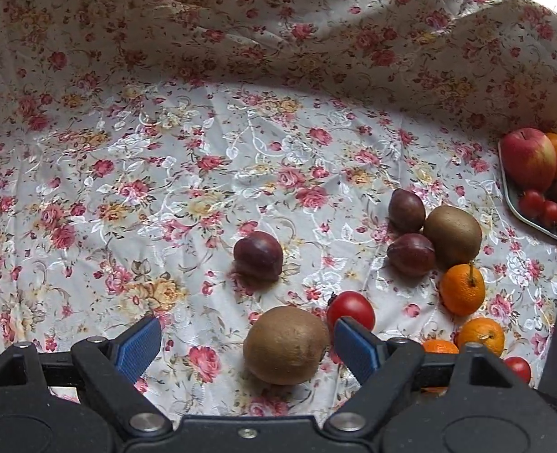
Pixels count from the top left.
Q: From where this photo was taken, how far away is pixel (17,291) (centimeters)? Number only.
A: 23.0
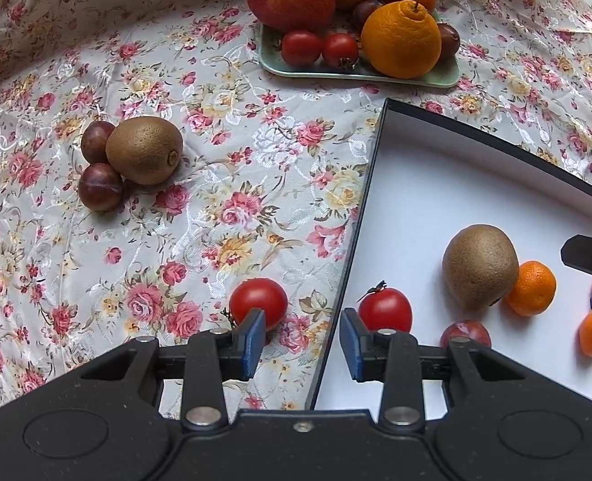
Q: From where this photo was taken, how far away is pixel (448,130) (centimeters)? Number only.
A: 21.5
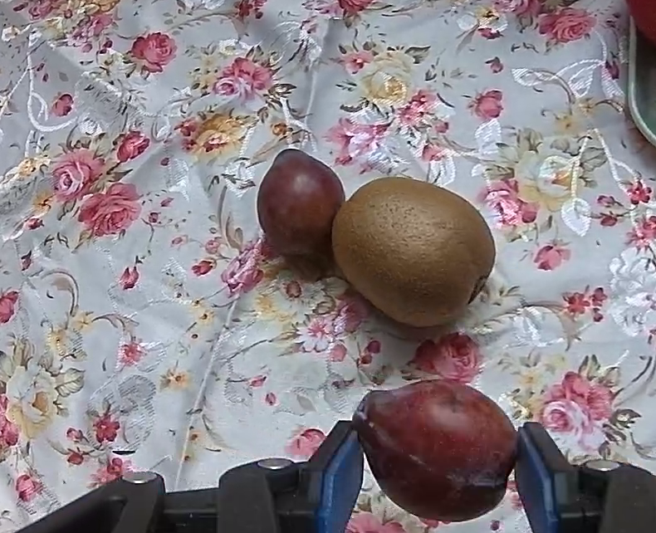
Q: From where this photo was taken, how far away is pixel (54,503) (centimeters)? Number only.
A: 22.4
